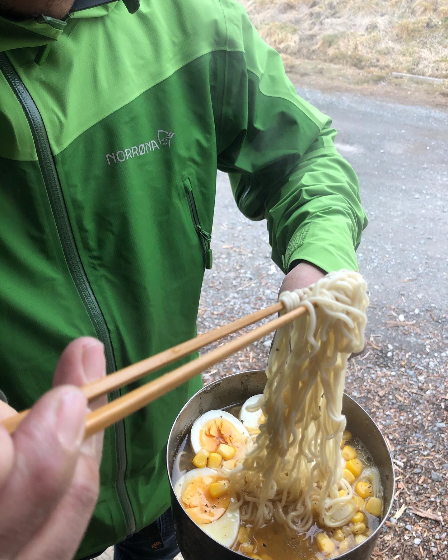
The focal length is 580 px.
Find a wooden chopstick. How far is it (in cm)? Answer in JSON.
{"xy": [176, 377], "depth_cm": 28.6}
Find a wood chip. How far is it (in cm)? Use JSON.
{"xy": [425, 514], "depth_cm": 62.8}
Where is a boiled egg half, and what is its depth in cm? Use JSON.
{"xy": [209, 506], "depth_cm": 41.7}
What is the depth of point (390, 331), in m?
0.864
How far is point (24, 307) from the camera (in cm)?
36.0
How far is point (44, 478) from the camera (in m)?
0.229
